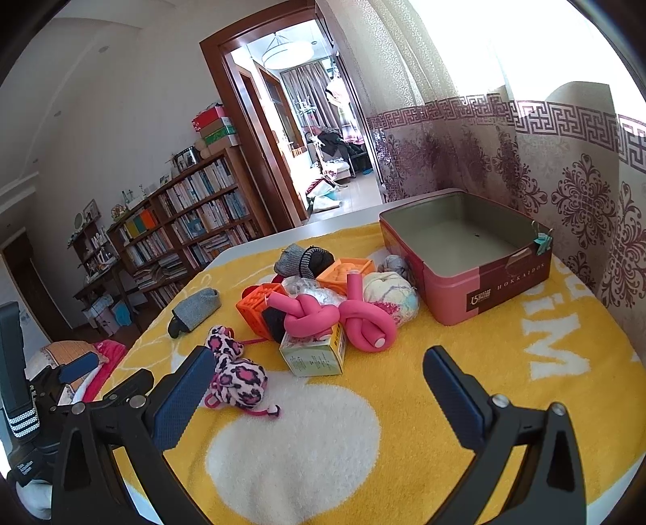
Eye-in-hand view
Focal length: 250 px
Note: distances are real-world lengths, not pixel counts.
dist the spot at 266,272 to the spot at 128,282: 258.6 centimeters.
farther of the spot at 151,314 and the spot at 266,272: The spot at 151,314.
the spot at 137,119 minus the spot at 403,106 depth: 90.9 centimeters.
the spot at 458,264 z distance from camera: 30.3 centimeters.
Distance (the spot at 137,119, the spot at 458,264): 255.9 centimeters.
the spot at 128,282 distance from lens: 215.1 centimeters.
